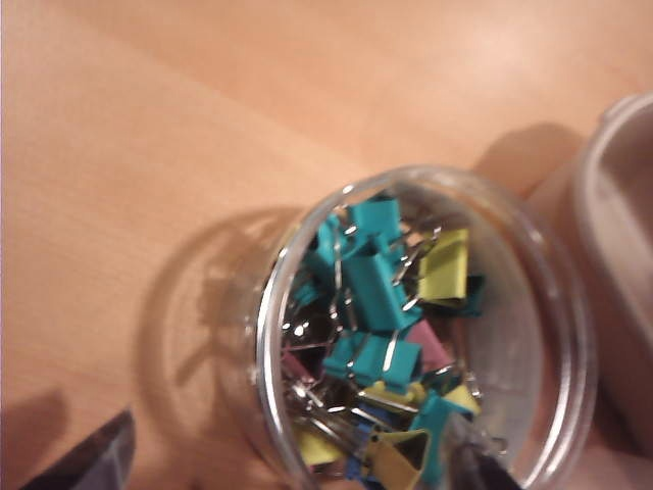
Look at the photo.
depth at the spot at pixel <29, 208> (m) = 0.142
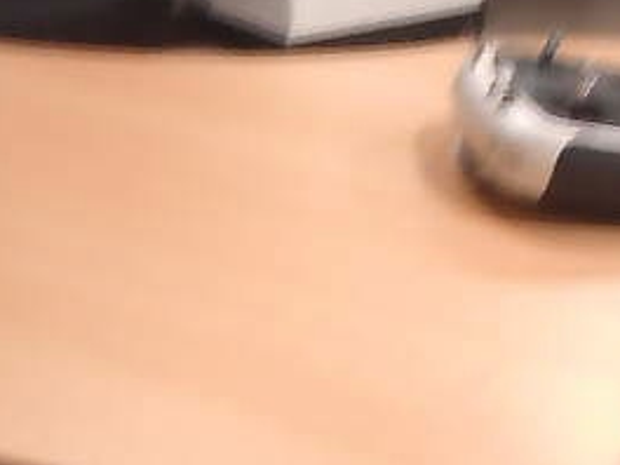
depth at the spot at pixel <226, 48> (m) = 3.644
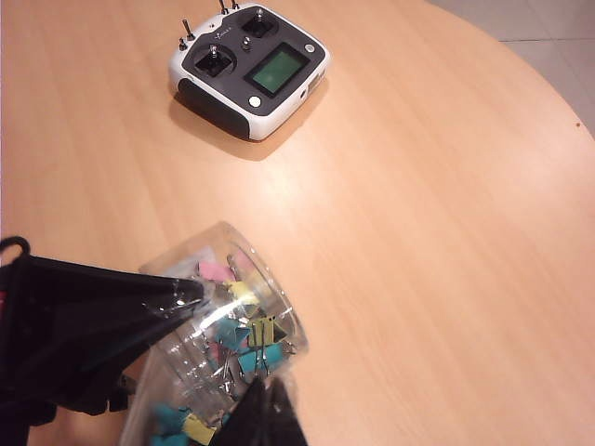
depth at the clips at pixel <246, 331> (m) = 0.228
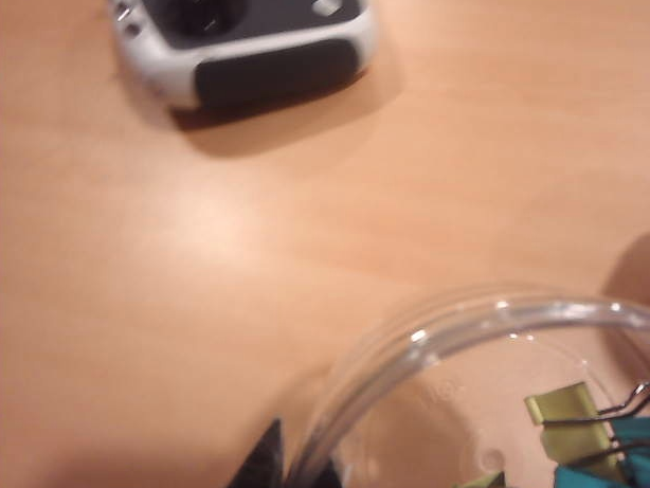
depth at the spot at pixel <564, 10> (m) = 0.310
